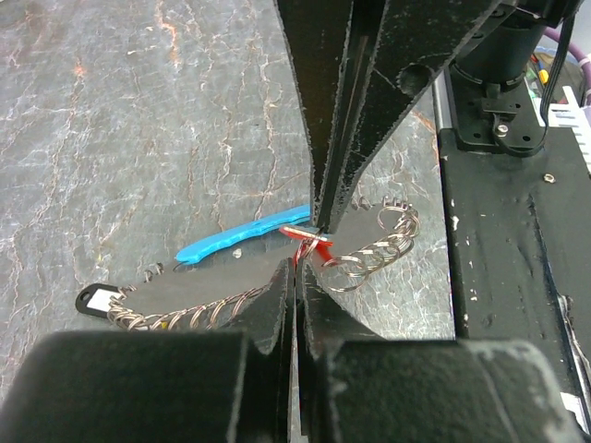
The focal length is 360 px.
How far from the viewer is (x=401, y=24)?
7.7 centimetres

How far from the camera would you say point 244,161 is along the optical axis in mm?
307

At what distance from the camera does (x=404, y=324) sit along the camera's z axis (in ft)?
0.760

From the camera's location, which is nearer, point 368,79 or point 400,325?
point 368,79

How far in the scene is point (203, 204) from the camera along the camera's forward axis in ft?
0.935

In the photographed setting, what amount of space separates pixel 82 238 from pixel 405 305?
241 mm

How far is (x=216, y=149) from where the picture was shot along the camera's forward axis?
1.037 feet

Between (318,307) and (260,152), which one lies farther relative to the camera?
(260,152)

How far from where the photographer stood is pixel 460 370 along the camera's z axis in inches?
1.24

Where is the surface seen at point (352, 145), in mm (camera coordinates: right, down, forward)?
(16, -24, 113)

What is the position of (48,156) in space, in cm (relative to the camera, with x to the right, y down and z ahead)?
(-22.4, -5.9, 31.7)

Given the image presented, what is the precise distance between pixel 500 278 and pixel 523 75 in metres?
0.202

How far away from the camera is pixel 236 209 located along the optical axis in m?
0.282

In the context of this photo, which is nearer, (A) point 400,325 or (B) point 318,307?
(B) point 318,307

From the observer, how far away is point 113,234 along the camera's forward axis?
273mm

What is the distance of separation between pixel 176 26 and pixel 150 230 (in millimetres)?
280

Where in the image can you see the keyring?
(370, 252)

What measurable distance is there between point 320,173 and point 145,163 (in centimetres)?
23.3
